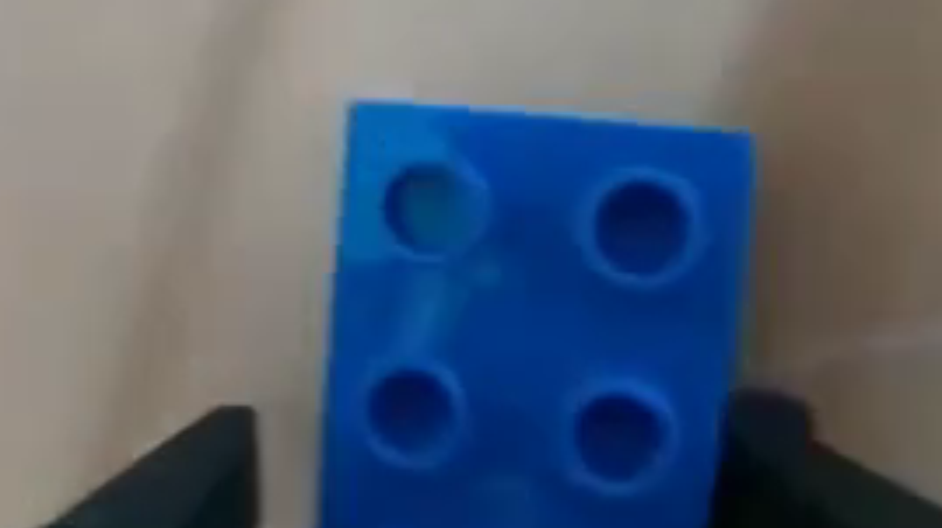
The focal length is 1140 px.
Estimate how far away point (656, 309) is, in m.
0.083
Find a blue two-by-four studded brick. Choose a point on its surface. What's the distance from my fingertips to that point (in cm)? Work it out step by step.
Where the fingertips would meet: pixel (472, 468), depth ≈ 11.0 cm
Blue two-by-four studded brick: pixel (541, 257), depth ≈ 8.4 cm
Forward = object depth - fingertip depth = 8.4 - 11.0 = -2.6 cm
Right of the fingertips ≈ 0.3 cm
Down from the fingertips ≈ -2.0 cm
Distance = sqrt(forward^2 + right^2 + down^2) = sqrt((-2.6)^2 + 0.3^2 + (-2.0)^2) = 3.3 cm
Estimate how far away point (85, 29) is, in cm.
11.5
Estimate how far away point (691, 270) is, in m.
0.082
